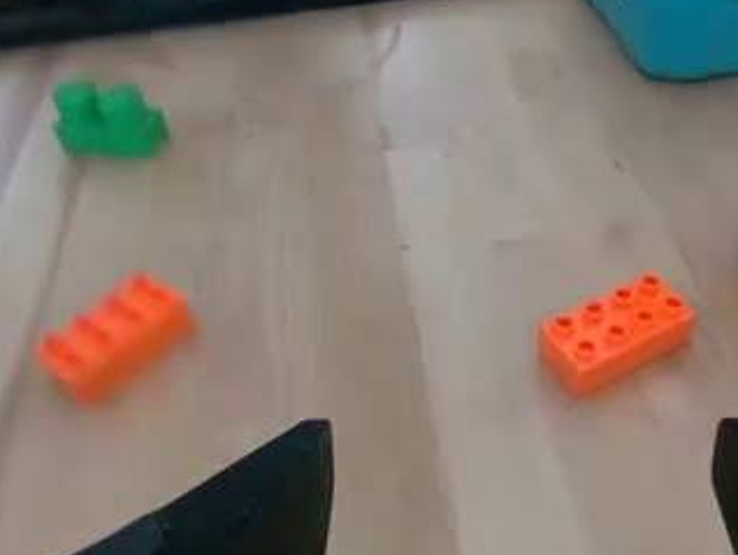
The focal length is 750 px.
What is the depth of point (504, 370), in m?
0.336
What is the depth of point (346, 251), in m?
0.394
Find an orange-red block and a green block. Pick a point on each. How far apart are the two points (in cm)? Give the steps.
Orange-red block: pixel (630, 326), depth ≈ 32.5 cm
Green block: pixel (110, 126), depth ≈ 45.1 cm
Gap across the image ≈ 30.8 cm
Depth gap = 45.1 - 32.5 = 12.6 cm
Total distance = √(gap across the image² + depth gap²) = √(30.8² + 12.6²) = 33.3 cm
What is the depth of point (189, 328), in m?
0.359
